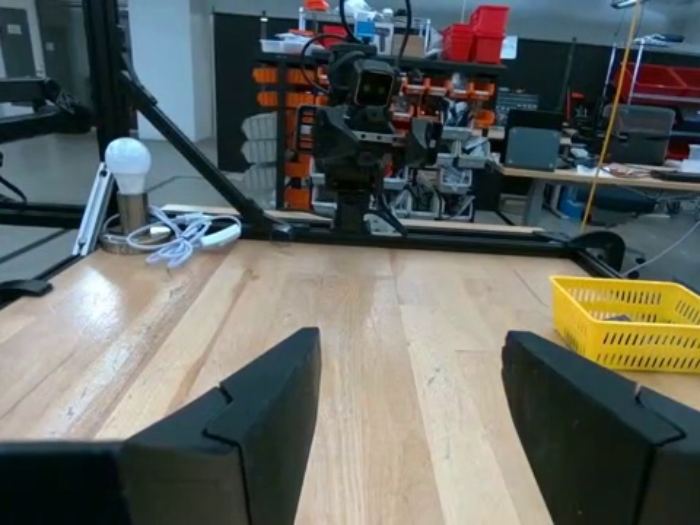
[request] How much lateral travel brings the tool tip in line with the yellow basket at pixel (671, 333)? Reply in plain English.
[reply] For the fingers to line up with the yellow basket at pixel (671, 333), the hand should shift 0.269 m right.
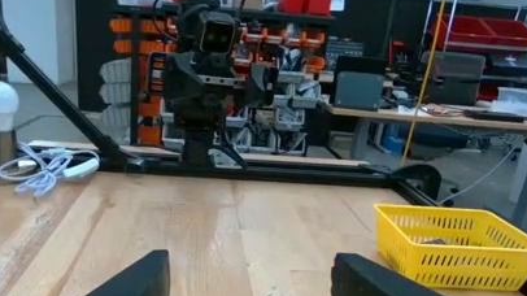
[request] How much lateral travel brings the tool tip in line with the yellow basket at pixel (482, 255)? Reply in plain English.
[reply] For the fingers to line up with the yellow basket at pixel (482, 255), the hand should shift 0.269 m right.
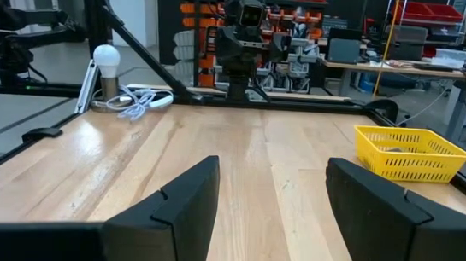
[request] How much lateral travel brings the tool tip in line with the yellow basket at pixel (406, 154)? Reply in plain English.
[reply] For the fingers to line up with the yellow basket at pixel (406, 154), the hand should shift 0.238 m right.
